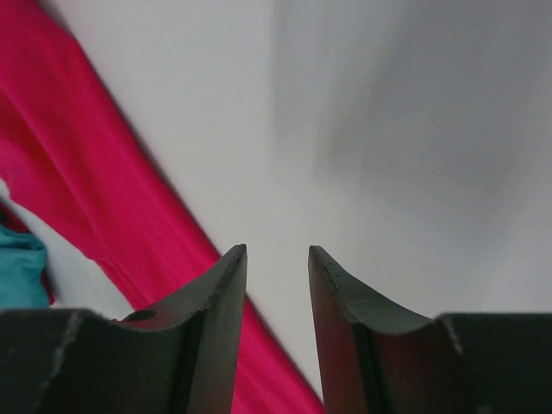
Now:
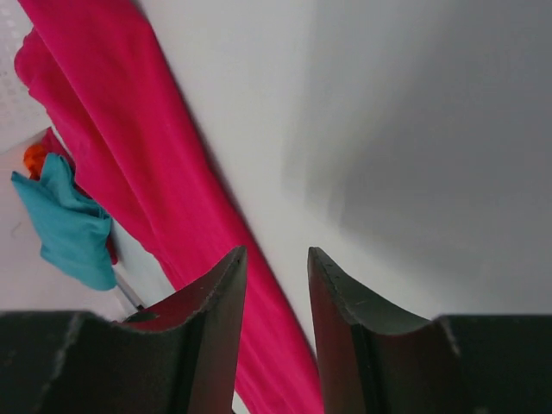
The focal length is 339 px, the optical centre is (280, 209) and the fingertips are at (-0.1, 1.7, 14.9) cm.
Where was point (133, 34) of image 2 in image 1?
[66, 55]
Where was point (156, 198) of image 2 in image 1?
[95, 195]
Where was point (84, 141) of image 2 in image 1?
[16, 159]
